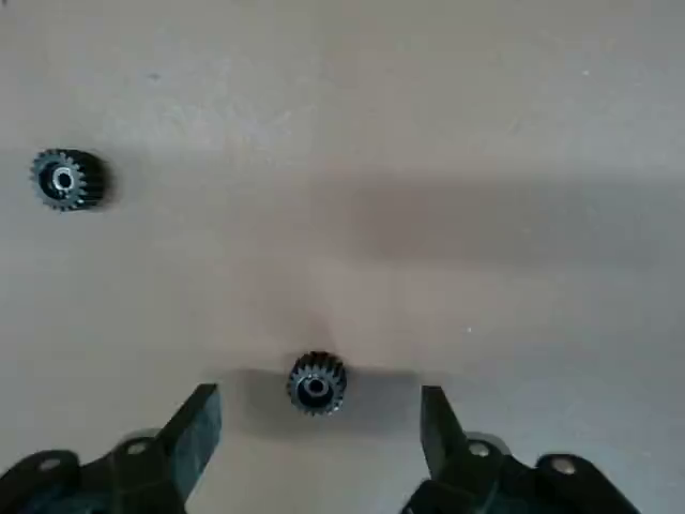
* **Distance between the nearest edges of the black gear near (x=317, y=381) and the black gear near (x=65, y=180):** 9 cm
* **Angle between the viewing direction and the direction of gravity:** 13 deg
